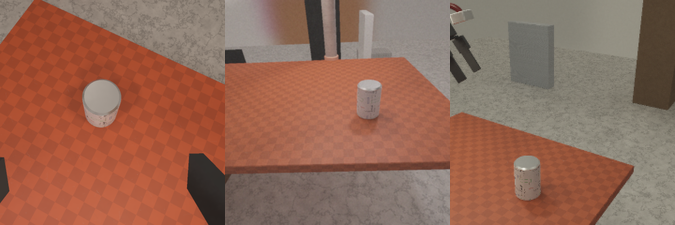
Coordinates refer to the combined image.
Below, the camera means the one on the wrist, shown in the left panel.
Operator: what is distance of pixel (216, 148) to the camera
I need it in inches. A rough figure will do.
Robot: 20 inches
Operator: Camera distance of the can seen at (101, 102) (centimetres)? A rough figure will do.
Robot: 40 centimetres
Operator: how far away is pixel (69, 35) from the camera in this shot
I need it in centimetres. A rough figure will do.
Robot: 56 centimetres
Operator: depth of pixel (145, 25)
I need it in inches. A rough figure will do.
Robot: 58 inches
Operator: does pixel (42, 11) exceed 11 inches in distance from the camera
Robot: yes
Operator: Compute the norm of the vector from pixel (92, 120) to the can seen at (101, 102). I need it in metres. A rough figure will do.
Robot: 0.06 metres
